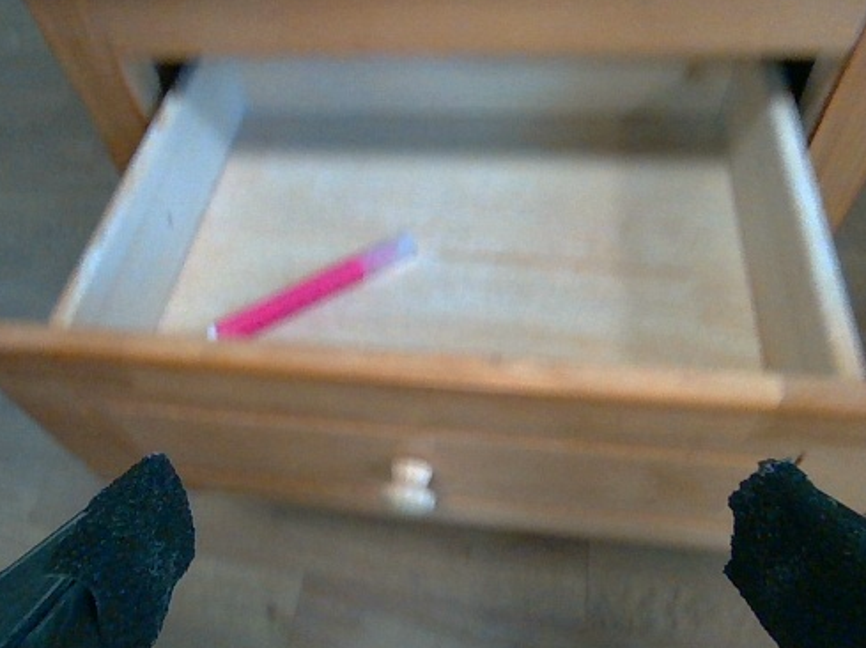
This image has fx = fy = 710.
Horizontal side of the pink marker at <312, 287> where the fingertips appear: right
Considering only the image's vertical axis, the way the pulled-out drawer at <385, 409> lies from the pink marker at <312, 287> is down.
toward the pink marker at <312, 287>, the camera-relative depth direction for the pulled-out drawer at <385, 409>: farther
